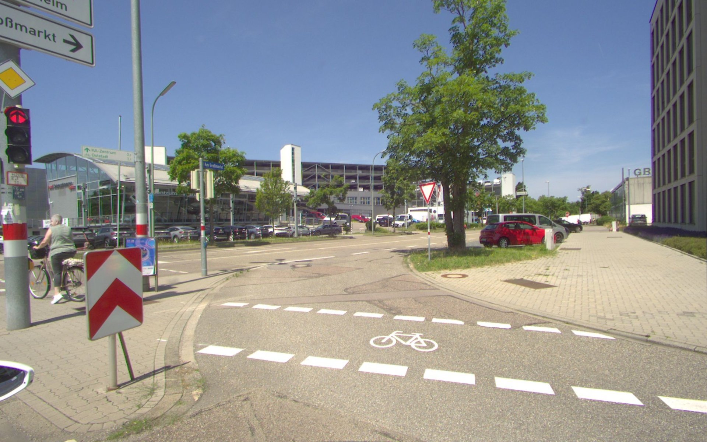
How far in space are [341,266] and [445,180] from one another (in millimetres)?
6040

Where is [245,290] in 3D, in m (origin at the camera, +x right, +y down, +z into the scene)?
(-2.62, 1.45, 8.70)

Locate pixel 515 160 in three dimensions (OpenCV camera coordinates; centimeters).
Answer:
(713, -287, 1593)

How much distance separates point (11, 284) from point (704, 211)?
3679cm

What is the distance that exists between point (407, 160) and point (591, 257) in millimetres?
8114

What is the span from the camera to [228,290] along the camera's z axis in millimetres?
8742

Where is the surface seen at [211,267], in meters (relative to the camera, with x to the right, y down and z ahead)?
(-5.34, 1.43, 13.55)

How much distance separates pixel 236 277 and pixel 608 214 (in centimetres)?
8721

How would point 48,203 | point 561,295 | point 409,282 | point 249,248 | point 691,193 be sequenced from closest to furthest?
point 561,295 < point 409,282 < point 249,248 < point 691,193 < point 48,203

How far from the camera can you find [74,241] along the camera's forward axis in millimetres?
7672

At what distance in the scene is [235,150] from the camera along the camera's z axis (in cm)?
2489

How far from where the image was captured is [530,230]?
19528 millimetres

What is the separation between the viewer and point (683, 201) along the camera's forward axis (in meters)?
29.7

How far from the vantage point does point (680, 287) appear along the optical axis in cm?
792

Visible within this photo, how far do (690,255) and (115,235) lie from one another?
3194cm

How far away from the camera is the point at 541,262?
12.7 m

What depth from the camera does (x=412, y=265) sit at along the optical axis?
13351 millimetres

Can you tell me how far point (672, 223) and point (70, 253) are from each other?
141 feet

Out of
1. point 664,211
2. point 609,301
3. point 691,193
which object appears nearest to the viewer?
point 609,301

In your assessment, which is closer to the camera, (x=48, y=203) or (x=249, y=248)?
(x=249, y=248)

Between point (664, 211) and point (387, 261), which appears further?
point (664, 211)

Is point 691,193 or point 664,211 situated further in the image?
point 664,211

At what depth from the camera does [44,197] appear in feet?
200
